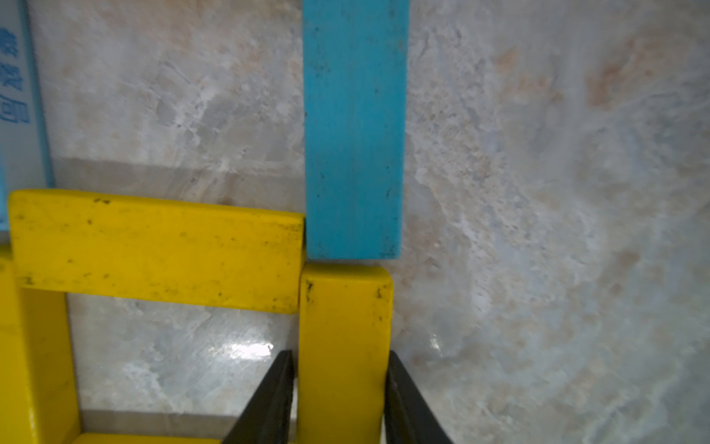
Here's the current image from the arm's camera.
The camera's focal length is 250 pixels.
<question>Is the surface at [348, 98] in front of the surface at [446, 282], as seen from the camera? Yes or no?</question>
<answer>Yes</answer>
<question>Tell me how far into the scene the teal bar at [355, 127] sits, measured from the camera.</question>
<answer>It's roughly 72 mm from the lens.</answer>
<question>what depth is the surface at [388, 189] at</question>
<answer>Roughly 74 mm from the viewpoint.</answer>
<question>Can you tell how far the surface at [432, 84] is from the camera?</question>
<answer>84 mm.</answer>
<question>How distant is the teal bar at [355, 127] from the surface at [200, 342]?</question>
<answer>The distance is about 95 mm.</answer>
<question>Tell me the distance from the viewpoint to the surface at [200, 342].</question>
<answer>It's roughly 98 mm from the lens.</answer>
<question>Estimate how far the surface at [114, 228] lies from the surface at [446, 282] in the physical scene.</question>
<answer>roughly 112 mm</answer>
